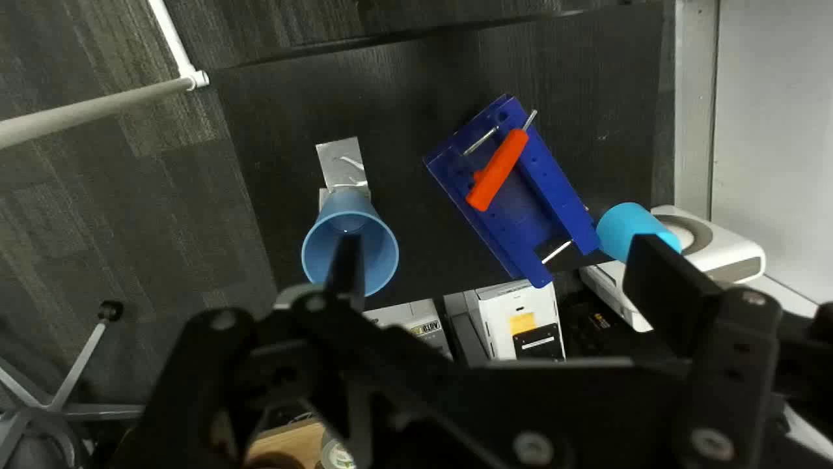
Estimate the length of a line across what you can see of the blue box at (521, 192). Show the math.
Real size: about 12.2 cm
Edge pixels: (474, 229), (557, 165)
Size in the image = sqrt((557 - 474)^2 + (229 - 165)^2) = 105 px
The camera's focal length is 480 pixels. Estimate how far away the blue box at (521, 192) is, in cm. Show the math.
Depth = focal length * real size / size in the image = 480 * 12.2 / 105 = 55.8 cm
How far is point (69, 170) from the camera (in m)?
1.463
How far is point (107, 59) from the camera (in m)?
1.333
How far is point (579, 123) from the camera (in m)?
0.573
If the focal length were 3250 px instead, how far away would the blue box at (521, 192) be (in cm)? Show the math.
Depth = focal length * real size / size in the image = 3250 * 12.2 / 105 = 377.6 cm
